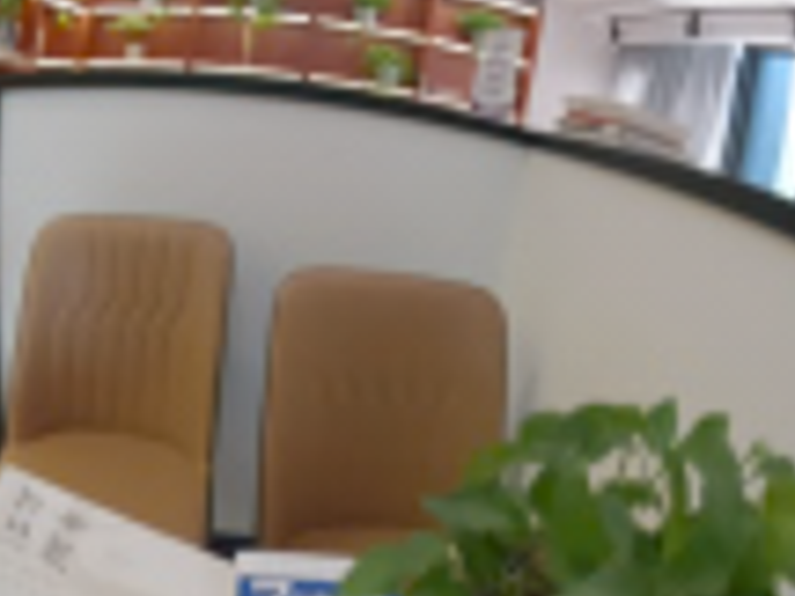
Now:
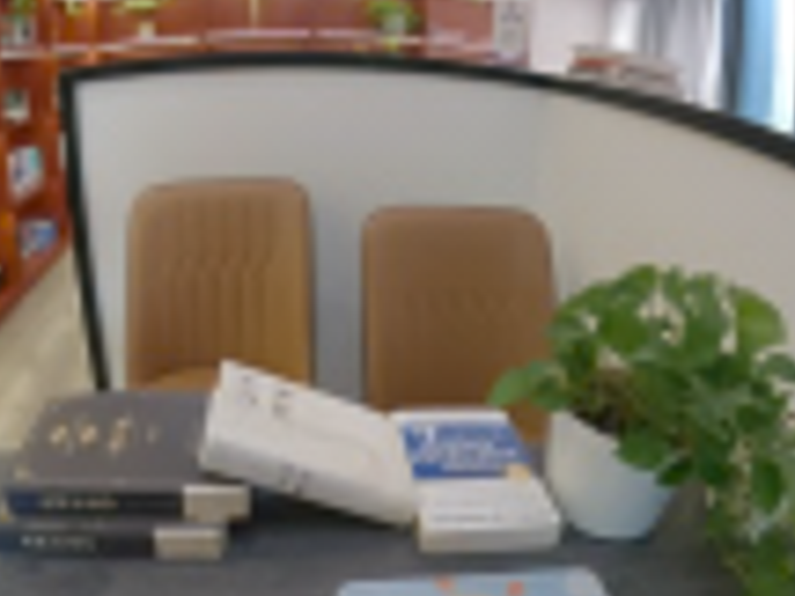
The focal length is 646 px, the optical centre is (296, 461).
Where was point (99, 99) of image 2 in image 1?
[25, 111]
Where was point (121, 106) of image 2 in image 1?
[49, 122]
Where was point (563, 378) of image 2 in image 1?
[461, 571]
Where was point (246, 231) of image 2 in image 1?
[156, 279]
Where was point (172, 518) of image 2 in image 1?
out of view
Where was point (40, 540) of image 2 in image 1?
out of view
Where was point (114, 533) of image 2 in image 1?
out of view
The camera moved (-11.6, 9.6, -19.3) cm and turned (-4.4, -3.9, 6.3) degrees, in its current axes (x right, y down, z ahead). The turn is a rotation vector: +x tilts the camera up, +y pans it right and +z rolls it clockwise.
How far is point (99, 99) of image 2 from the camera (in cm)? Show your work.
In image 1: (25, 111)
Lens distortion: too large to triangulate
Depth ≈ 127.8 cm
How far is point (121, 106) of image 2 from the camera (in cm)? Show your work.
In image 1: (49, 122)
Lens distortion: too large to triangulate
Depth ≈ 129.4 cm
